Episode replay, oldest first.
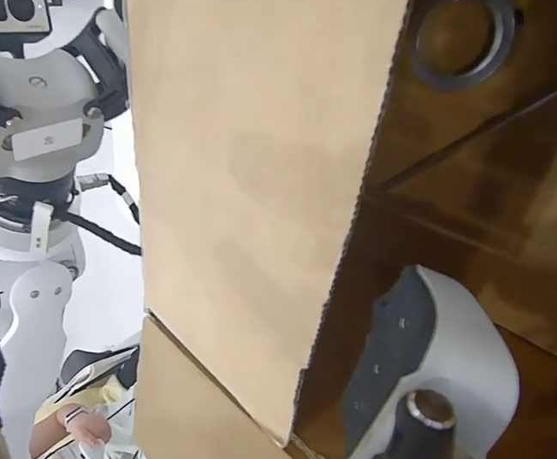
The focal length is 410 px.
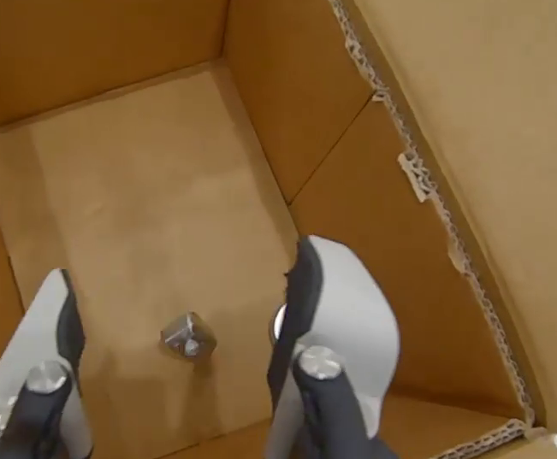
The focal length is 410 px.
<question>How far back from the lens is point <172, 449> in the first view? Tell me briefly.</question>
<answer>Close to 25.5 centimetres.</answer>
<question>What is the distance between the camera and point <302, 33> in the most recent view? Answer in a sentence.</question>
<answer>It's roughly 23.8 centimetres from the lens.</answer>
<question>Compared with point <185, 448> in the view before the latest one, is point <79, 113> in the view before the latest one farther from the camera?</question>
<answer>no</answer>
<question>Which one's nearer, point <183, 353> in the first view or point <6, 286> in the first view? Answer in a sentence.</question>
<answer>That would be point <183, 353> in the first view.</answer>
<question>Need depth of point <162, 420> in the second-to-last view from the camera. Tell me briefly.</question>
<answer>Close to 25.2 centimetres.</answer>
